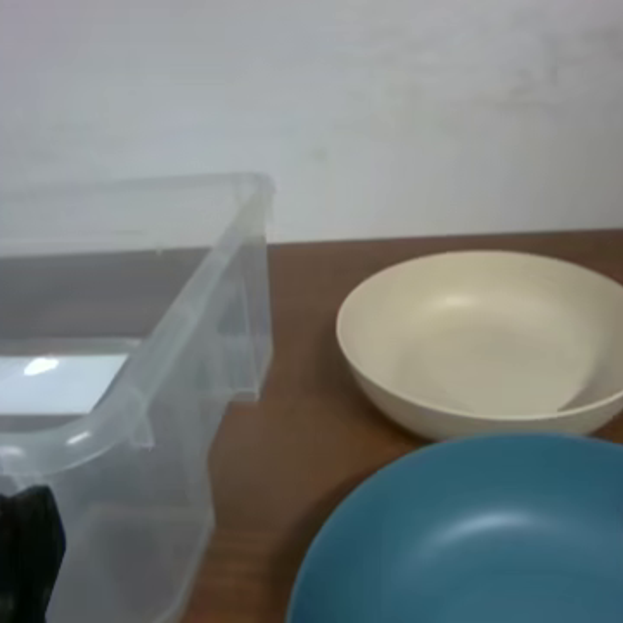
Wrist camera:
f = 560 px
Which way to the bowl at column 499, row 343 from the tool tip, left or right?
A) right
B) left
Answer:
A
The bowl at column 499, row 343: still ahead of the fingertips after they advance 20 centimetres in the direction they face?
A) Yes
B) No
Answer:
A
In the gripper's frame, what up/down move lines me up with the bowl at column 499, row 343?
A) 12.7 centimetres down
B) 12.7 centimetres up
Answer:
A
